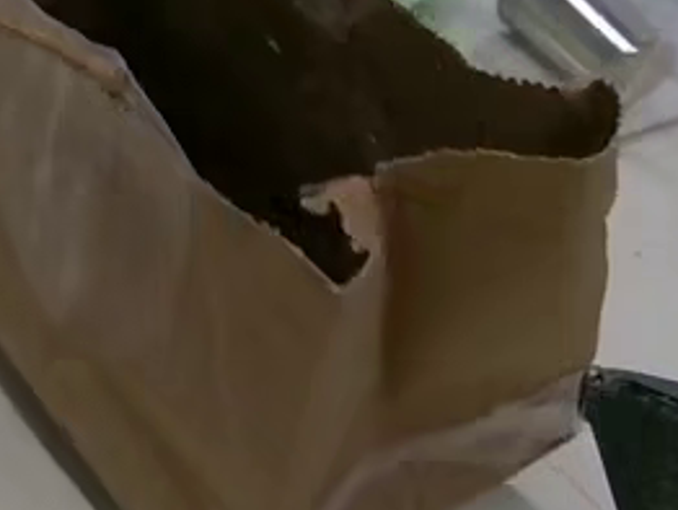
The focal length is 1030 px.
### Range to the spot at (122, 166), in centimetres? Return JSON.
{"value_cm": 21.0}

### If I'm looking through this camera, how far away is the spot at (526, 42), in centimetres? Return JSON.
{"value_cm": 62.7}

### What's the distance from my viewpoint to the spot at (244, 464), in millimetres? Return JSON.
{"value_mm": 212}

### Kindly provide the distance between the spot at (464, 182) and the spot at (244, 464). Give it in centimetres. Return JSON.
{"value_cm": 7.5}

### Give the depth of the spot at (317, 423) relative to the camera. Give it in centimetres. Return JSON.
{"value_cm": 19.9}

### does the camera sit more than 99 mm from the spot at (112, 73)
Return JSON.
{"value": true}

